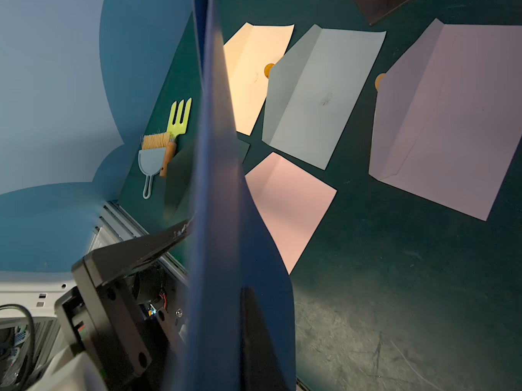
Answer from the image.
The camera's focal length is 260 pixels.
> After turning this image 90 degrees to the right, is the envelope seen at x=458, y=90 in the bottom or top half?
bottom
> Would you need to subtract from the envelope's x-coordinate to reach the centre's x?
yes
